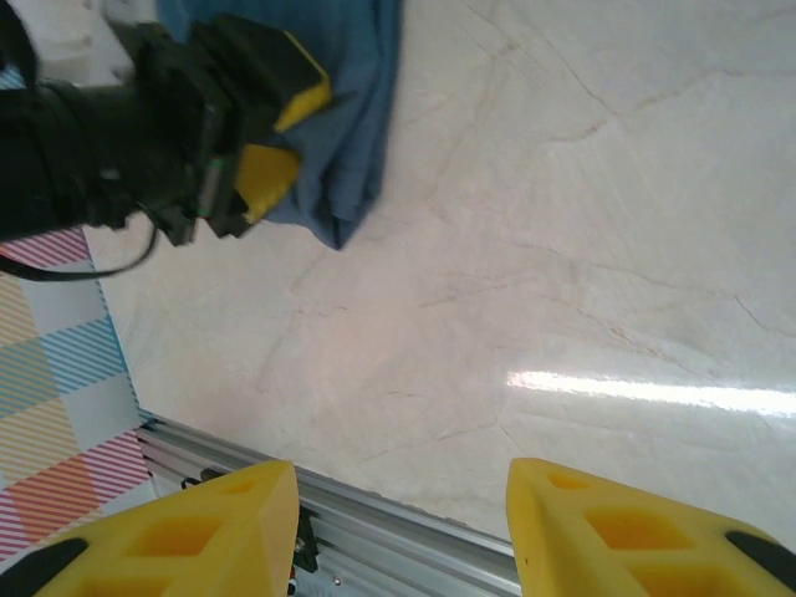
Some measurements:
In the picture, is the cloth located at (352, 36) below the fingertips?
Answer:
No
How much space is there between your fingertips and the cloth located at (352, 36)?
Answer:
Approximately 24.4 centimeters
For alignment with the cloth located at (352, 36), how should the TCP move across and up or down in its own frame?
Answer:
Left 2.4 centimeters / up 8.4 centimeters
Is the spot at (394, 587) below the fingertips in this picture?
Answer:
Yes
